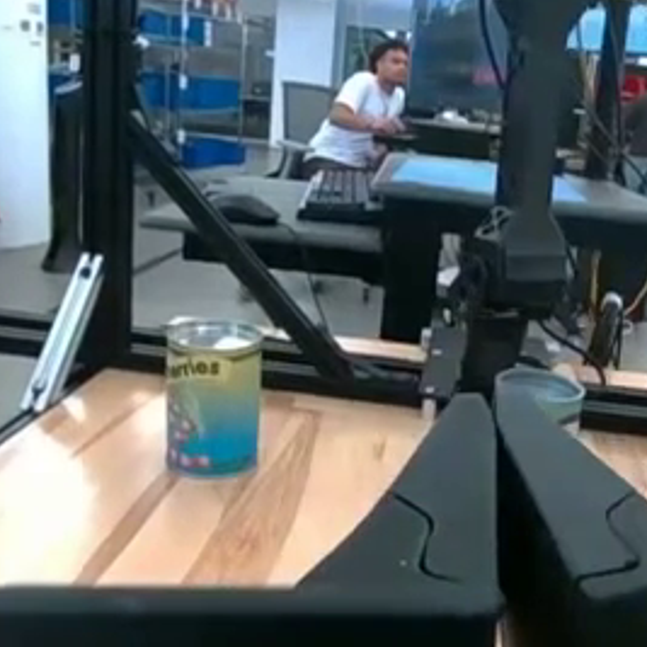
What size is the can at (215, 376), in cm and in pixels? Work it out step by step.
Real span ≈ 11.3 cm
Endpoints: (215, 321), (215, 476)
Apparent span = 476 - 321 = 155 px
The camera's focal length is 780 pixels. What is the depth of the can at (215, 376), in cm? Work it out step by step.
Distance = focal length · real span / apparent span = 780 · 11.3 / 155 = 56.9 cm
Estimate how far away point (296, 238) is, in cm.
119.4
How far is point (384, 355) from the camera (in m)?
0.833
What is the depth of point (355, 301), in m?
1.227
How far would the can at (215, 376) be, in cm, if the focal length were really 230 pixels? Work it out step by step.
Distance = focal length · real span / apparent span = 230 · 11.3 / 155 = 16.8 cm
